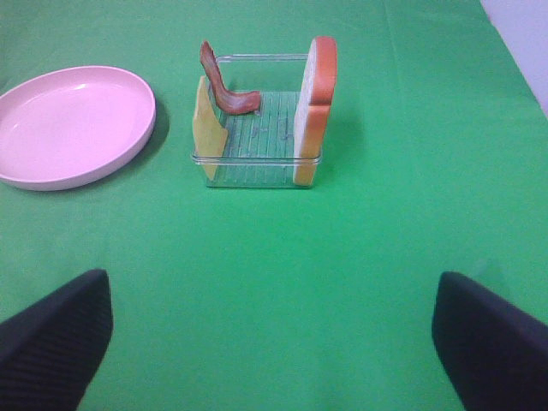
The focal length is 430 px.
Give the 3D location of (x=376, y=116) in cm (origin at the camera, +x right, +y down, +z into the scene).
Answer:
(12.5, -9.0, 52.6)

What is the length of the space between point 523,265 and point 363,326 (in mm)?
158

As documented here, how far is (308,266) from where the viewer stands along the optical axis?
39.7 cm

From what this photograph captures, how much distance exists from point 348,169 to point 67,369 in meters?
0.402

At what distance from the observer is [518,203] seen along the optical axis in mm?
431

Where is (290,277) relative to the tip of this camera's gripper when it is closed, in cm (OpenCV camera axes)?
(1.5, 4.9, 27.0)

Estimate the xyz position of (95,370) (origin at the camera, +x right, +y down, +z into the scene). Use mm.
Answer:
(-46, 47, 111)

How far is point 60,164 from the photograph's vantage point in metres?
0.485

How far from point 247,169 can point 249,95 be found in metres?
0.131

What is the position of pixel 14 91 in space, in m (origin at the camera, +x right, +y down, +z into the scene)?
(-0.323, -0.123, 0.540)

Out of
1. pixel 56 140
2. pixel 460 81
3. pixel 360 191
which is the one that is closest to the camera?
pixel 360 191

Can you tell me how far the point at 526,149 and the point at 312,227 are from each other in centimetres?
25.9

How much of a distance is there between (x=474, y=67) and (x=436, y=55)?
0.054 metres

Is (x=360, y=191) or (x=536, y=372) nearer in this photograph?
(x=536, y=372)

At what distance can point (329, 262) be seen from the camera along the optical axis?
39.8 cm

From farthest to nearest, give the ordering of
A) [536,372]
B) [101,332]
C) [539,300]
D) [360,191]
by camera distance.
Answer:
[360,191] > [539,300] > [101,332] > [536,372]

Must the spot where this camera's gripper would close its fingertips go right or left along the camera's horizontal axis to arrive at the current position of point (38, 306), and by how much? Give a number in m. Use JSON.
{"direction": "left", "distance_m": 0.051}

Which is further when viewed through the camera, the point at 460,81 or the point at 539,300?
the point at 460,81

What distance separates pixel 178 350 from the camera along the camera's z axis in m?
0.353

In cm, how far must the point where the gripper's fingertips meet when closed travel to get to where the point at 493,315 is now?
5.4

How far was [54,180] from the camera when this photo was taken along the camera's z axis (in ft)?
1.448

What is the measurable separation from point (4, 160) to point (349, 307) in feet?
1.344

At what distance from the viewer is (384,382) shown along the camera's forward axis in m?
0.329

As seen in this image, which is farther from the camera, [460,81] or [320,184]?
[460,81]

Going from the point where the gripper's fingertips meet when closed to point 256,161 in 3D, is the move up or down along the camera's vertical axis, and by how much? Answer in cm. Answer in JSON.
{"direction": "up", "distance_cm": 6.1}

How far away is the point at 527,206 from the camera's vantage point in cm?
42.7

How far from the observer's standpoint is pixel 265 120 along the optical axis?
532mm
